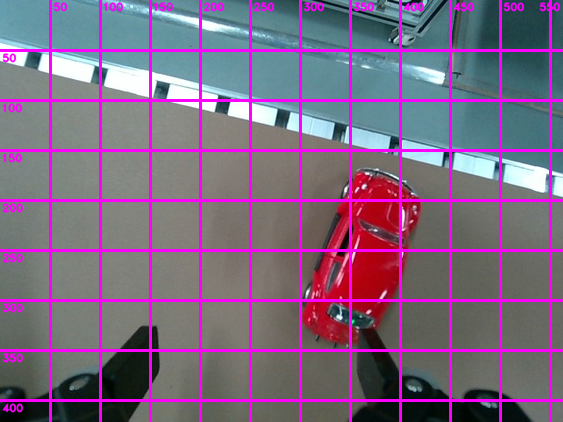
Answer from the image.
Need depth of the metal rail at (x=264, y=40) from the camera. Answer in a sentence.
Its depth is about 99.9 cm.
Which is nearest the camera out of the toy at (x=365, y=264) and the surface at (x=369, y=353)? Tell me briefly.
The surface at (x=369, y=353).
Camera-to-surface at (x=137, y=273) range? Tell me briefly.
Approximately 20.4 cm.
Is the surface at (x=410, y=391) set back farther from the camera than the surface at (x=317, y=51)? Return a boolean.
false
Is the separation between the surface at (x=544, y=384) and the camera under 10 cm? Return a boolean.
false
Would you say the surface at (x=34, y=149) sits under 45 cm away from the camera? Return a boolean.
true
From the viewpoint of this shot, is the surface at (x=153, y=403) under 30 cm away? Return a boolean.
true
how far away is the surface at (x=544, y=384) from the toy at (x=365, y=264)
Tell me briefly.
Close to 16.5 cm.
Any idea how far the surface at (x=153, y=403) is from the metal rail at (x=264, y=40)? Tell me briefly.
Around 101.5 cm, point to point.
